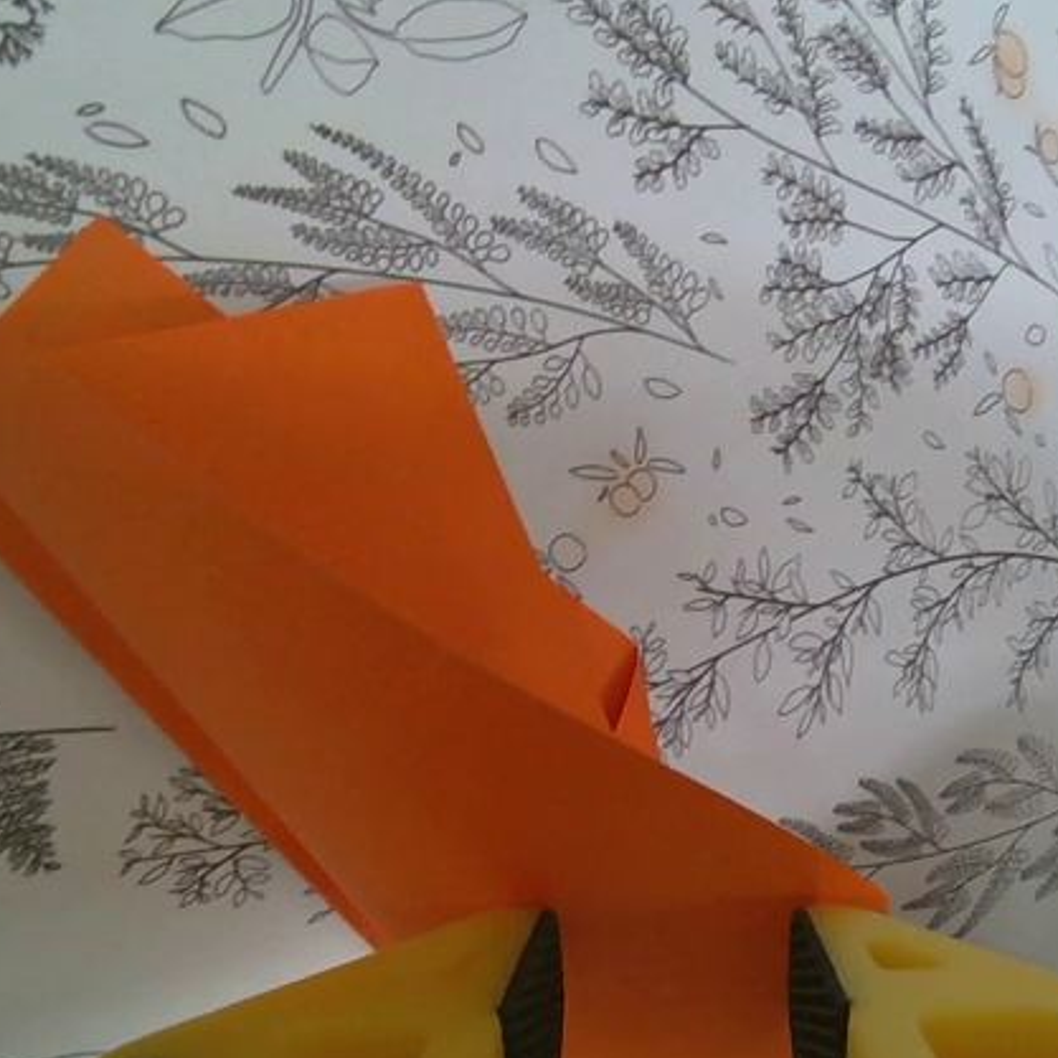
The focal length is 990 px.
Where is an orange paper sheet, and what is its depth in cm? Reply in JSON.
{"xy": [331, 676], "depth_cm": 9.2}
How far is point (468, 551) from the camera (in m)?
0.13
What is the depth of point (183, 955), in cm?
11.6
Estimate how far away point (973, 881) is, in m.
0.19
